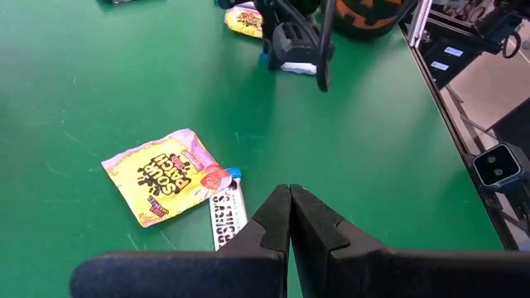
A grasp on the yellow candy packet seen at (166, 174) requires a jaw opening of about 0.076 metres.
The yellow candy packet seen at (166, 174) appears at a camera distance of 0.219 metres.
